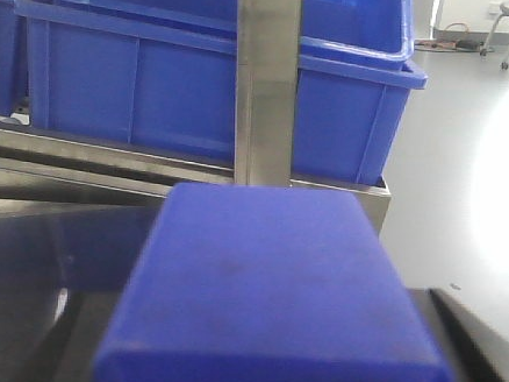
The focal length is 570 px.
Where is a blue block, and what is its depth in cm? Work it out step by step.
Location: (269, 344)
Edges: (109, 327), (425, 327)
Span in pixels = 425 - 109 = 316 px
True span ≈ 4.1 cm
Depth = focal length × true span / span in pixels = 570 × 4.1 / 316 = 7.4 cm
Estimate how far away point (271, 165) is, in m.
0.631
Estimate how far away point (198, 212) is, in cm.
10.5
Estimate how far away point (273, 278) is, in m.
0.086
